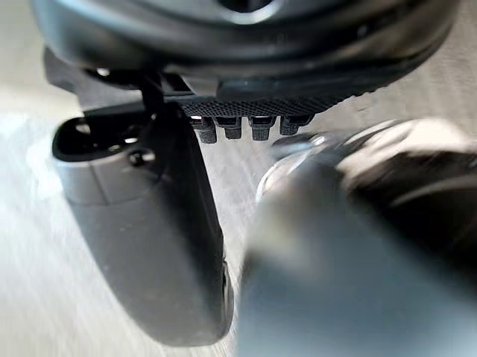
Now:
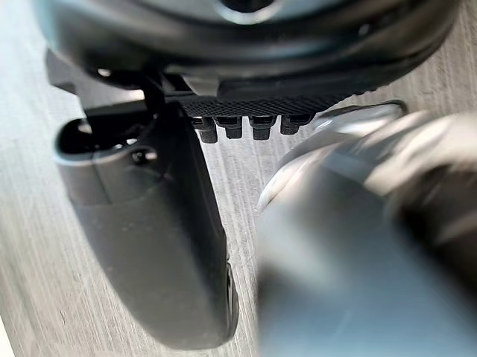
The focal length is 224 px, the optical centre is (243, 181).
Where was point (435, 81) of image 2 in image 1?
[369, 97]
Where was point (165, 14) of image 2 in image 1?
on the gripper
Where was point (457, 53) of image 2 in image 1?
hidden
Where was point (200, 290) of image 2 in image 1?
on the gripper
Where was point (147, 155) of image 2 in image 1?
on the gripper
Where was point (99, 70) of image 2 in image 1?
on the gripper
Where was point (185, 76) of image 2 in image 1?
on the gripper
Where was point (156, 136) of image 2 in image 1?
on the gripper
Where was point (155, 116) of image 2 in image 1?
on the gripper
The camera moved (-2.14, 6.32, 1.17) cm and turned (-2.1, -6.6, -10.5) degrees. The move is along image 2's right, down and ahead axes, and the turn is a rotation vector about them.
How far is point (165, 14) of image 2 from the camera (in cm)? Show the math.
In image 1: it moves with the camera, so can't triangulate
Estimated depth: about 4.1 cm
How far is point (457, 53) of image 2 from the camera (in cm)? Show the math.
In image 1: hidden, so can't triangulate
Estimated depth: about 48.1 cm
